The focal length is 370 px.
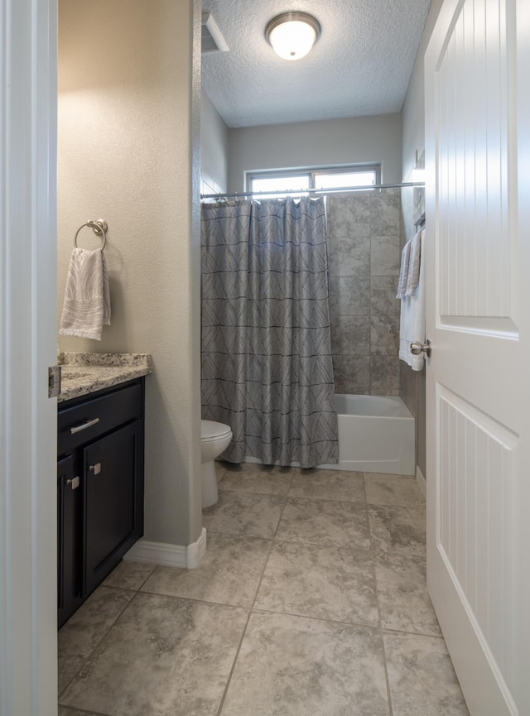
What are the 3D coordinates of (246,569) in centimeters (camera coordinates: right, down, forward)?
(-8, 87, 153)

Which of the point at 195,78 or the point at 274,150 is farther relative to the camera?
the point at 274,150

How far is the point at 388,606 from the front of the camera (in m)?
1.32

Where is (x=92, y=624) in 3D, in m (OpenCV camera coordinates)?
(-0.58, 0.89, 1.25)

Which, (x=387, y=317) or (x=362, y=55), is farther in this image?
(x=387, y=317)

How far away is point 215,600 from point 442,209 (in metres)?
1.55

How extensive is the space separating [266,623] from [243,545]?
0.47 m

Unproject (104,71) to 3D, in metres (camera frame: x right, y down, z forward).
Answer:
(-0.66, -1.19, 1.54)

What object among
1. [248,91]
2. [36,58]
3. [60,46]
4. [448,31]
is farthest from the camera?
[248,91]

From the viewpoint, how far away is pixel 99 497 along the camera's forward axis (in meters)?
1.26

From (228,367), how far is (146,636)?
5.60ft

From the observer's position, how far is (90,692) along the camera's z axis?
1.01m

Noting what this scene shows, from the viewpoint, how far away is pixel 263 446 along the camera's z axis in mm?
2613

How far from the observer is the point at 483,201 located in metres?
0.86

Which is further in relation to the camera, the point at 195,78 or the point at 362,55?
the point at 362,55

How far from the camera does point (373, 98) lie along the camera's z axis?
2963mm

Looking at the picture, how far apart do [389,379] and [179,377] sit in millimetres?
2148

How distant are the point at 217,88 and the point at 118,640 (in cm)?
342

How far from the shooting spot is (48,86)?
0.62m

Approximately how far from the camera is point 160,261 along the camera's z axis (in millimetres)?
1521

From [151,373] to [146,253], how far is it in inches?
19.5

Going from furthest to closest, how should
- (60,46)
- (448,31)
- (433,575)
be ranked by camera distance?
1. (60,46)
2. (433,575)
3. (448,31)

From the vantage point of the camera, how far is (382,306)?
3129 millimetres
